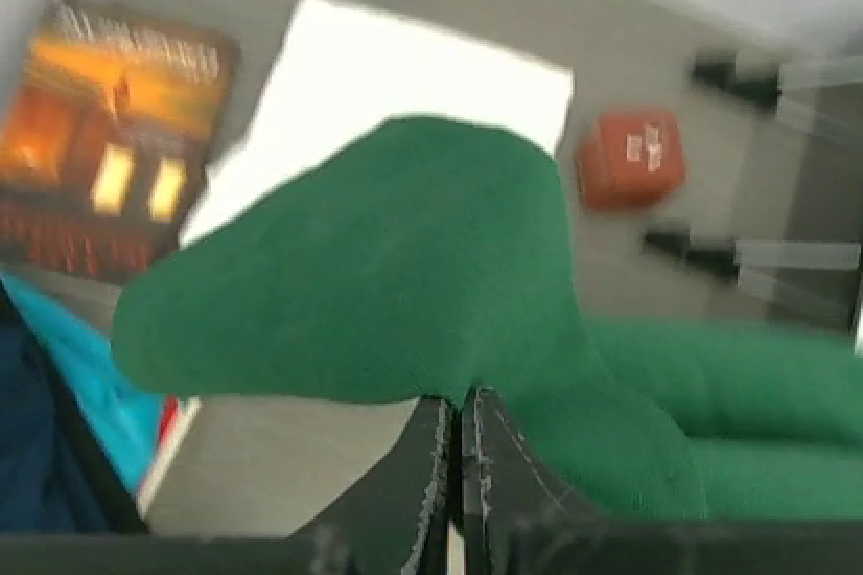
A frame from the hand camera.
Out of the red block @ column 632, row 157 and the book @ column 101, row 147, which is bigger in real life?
the book

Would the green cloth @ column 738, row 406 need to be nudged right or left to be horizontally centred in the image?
left

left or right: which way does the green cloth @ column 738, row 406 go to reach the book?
left

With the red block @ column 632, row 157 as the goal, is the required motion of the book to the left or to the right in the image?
right

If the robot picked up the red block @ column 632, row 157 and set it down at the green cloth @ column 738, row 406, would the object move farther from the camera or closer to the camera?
closer

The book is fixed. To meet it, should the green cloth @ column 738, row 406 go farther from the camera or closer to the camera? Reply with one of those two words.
farther

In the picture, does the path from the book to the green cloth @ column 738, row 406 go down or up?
down

